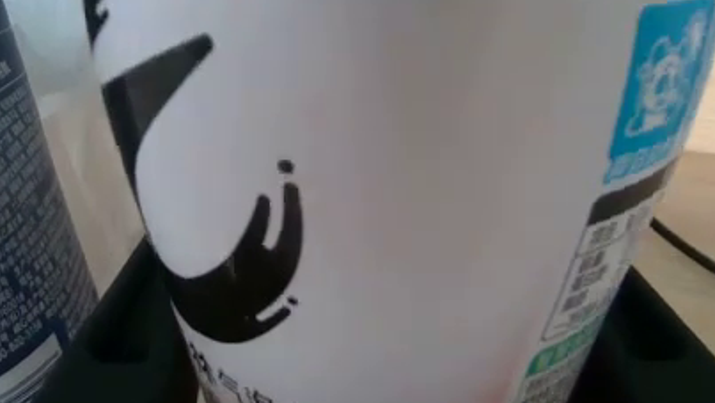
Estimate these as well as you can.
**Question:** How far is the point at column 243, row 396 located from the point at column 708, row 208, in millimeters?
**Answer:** About 328 mm

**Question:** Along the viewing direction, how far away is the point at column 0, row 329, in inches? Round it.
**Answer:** About 4 in

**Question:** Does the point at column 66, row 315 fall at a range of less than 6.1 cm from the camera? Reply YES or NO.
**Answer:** NO

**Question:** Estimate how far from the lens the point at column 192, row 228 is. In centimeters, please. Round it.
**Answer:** About 6 cm

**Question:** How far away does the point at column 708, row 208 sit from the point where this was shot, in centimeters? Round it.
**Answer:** About 33 cm

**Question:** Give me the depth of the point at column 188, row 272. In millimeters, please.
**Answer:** About 68 mm

